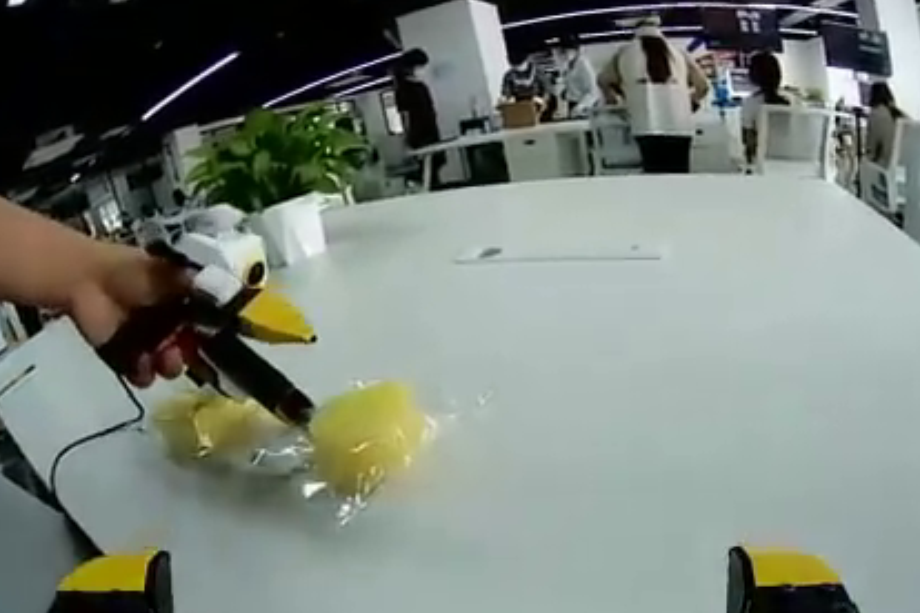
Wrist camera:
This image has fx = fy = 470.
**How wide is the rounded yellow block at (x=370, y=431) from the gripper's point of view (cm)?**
About 8.1 cm.

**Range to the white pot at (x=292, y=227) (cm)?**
About 86.4 cm.

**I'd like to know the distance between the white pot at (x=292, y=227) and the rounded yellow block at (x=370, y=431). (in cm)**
About 69.4 cm.

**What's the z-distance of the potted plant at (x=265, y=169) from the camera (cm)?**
About 77.3 cm.

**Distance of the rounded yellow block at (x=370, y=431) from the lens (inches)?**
About 11.5 in.

